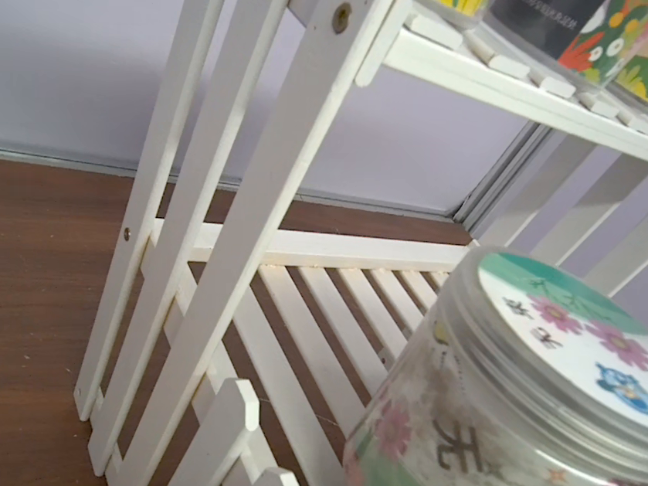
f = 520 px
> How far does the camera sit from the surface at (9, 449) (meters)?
0.270 meters
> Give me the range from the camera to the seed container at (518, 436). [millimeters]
144 millimeters
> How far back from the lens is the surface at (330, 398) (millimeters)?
246 millimeters
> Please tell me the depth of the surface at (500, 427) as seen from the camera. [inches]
5.7 inches
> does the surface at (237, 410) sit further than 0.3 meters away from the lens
no
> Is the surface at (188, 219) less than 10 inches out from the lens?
yes
